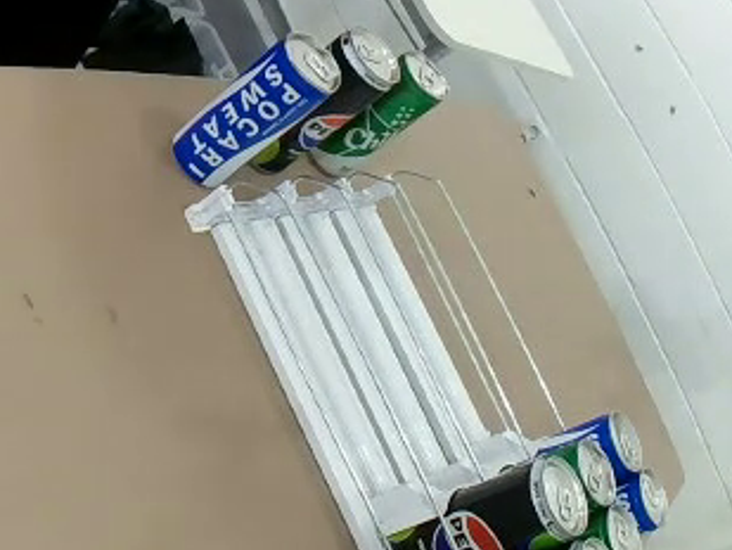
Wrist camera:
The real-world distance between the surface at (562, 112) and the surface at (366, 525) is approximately 173 centimeters.
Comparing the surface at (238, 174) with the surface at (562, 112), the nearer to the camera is the surface at (238, 174).
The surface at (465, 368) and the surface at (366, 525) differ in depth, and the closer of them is the surface at (366, 525).
